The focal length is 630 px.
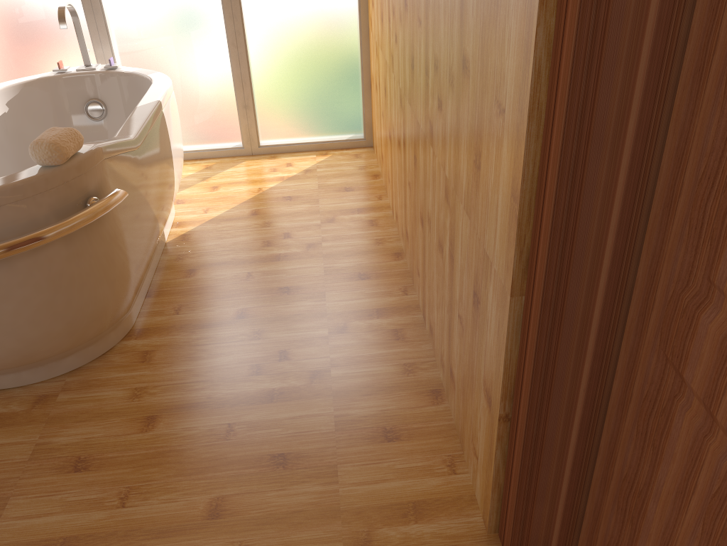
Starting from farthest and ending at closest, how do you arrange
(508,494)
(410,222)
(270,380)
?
1. (410,222)
2. (270,380)
3. (508,494)

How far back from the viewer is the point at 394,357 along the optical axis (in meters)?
2.01

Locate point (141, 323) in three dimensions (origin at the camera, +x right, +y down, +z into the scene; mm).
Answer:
(-785, 180, 2228)

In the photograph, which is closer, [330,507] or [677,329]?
[677,329]

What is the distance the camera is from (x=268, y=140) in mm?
3624

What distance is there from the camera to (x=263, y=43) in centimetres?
335

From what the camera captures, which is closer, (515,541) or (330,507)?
(515,541)

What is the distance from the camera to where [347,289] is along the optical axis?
2363 millimetres

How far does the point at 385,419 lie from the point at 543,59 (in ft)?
3.78

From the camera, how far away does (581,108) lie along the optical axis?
868 millimetres

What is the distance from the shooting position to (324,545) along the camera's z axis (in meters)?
1.45

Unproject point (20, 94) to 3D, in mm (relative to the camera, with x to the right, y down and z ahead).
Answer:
(-1564, -810, 2869)

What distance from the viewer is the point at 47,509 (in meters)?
1.56

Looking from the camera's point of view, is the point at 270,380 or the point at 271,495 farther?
the point at 270,380

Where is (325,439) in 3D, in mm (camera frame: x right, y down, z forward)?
(-104, 454, 1726)

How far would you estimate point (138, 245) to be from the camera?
2106 mm

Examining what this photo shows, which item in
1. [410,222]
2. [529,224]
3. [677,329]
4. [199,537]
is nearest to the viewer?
[677,329]

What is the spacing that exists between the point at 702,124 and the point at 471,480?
1.08m

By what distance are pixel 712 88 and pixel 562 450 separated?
73 centimetres

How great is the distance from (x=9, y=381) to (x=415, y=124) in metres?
1.50

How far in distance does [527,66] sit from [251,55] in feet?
8.97

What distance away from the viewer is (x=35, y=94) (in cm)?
292

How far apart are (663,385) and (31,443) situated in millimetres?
1629
